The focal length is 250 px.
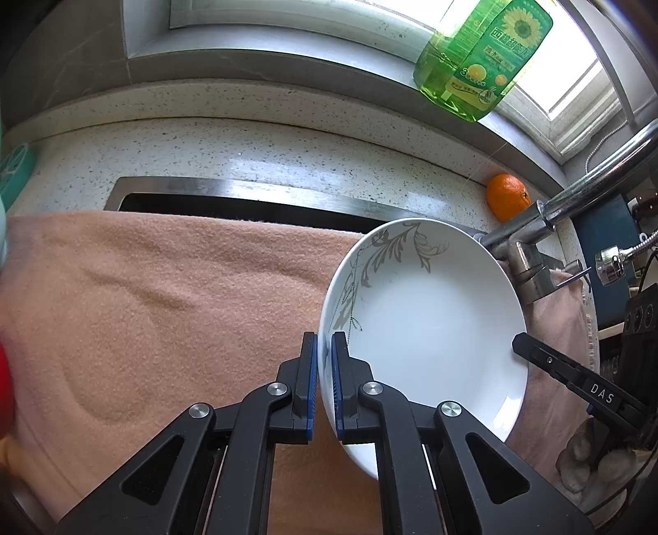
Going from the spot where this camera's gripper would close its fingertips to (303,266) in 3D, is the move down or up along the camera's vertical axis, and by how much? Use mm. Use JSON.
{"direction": "up", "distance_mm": 39}

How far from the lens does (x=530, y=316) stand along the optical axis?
20.0 centimetres

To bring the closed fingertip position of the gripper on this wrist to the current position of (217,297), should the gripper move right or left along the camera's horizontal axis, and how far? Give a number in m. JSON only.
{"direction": "left", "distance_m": 0.061}

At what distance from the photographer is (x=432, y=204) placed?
0.860 ft

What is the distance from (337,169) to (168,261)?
18.2 cm

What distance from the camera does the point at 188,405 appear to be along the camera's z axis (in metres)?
0.109

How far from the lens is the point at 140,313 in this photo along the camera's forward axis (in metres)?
0.119

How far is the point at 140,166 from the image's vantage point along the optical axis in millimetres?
185

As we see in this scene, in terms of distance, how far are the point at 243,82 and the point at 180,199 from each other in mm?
138

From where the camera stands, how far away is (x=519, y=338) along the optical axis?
15.5 cm

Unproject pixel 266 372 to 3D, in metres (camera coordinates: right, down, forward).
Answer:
(-0.031, 0.054, 0.128)

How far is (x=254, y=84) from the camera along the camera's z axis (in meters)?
0.196

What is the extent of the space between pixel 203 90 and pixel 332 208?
0.190m

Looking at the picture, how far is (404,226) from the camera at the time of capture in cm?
15.9

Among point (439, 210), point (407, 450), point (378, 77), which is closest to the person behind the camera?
point (407, 450)

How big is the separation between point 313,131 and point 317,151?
3.5 cm

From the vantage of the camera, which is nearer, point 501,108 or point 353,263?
point 353,263

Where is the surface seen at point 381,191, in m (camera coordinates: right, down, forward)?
(0.060, -0.084, 0.247)

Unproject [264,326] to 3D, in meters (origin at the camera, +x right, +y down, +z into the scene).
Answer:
(-0.034, 0.030, 0.137)

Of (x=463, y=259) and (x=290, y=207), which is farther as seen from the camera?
(x=290, y=207)

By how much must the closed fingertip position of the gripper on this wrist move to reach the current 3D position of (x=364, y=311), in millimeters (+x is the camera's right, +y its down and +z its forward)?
(25, -11, 23)

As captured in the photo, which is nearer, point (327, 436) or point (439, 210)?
point (327, 436)

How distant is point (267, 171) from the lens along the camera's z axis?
21.8 centimetres

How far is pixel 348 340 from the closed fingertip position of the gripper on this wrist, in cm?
2.0

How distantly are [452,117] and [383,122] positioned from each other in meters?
0.089

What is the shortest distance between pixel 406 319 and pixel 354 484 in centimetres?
11.5

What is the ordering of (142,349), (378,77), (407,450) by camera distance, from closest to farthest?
(407,450) < (142,349) < (378,77)
